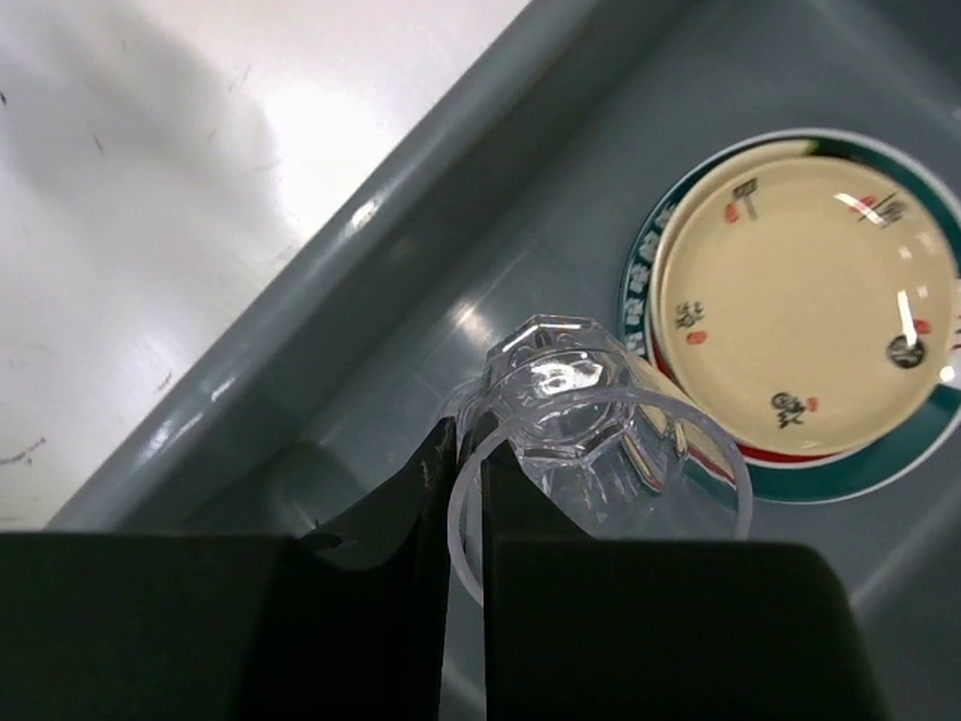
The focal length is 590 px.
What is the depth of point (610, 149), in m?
0.339
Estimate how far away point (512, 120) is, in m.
0.225
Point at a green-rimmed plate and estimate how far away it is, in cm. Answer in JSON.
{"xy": [644, 286], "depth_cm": 31.3}
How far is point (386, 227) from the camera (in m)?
0.207
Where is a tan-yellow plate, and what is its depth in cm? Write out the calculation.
Location: (804, 286)
Edge pixels: (800, 452), (808, 157)
Apparent size = √((808 - 800)² + (452 - 157)²) = 295 px
True size ≈ 15.3 cm
Distance from the camera = focal length × true size / apparent size = 590 × 15.3 / 295 = 30.6 cm
